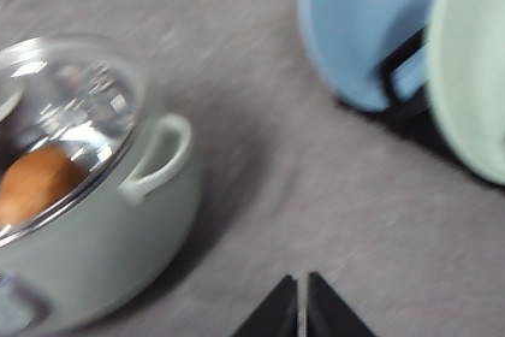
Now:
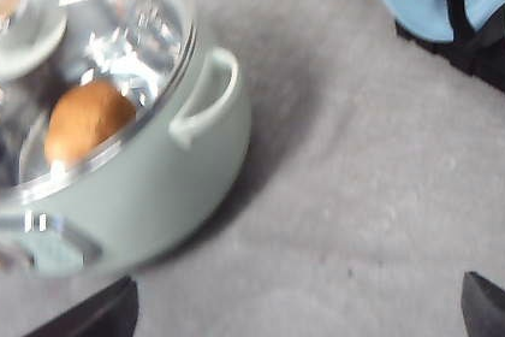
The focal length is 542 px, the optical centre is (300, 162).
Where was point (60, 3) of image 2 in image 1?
[14, 74]
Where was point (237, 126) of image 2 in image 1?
[189, 187]
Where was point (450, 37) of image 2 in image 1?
[383, 107]
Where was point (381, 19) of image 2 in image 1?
[323, 92]
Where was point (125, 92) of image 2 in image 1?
[77, 157]
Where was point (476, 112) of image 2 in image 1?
[412, 172]
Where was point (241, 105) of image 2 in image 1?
[192, 166]
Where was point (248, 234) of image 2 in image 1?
[198, 293]
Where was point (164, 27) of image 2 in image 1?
[117, 96]
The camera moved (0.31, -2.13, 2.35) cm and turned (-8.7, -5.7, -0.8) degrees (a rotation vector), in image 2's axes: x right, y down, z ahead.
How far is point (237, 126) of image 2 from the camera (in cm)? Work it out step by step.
Match in image 1: (189, 187)
Lens distortion: small
With the camera's turn undone = (189, 187) rotated by (8.7, 5.7, 0.8) degrees = (244, 103)
Disparity in y = 103 - 126 = -23 px
Pixels from centre = 103 - 162 = -59 px
Depth = (focal length * move down - pixels from centre * move ahead) / disparity = (542 * (-2.13) - (-59) * 2.35) / (-23) = (-1154.46 - (-138.65)) / (-23) = -1015.81 / (-23) = 44.2 cm
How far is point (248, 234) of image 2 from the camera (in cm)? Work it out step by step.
Match in image 1: (198, 293)
Lens distortion: small
With the camera's turn undone = (198, 293) rotated by (8.7, 5.7, 0.8) degrees = (254, 206)
Disparity in y = 206 - 234 = -28 px
Pixels from centre = 206 - 162 = 44 px
Depth = (focal length * move down - pixels from centre * move ahead) / disparity = (542 * (-2.13) - 44 * 2.35) / (-28) = (-1154.46 - 103.4) / (-28) = -1257.86 / (-28) = 44.9 cm
